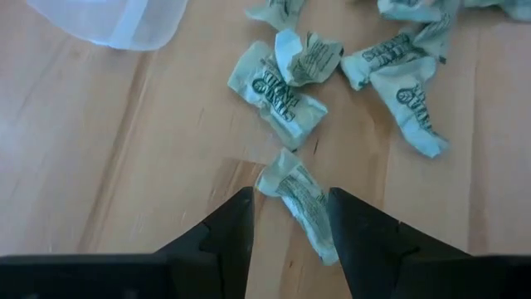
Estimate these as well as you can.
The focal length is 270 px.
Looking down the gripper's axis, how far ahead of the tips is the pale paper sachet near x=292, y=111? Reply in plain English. I'd say 1.5 in.
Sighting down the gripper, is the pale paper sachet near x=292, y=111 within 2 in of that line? Yes
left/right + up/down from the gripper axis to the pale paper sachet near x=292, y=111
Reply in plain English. It's 0.1 in to the right and 1.1 in up in the gripper's frame.
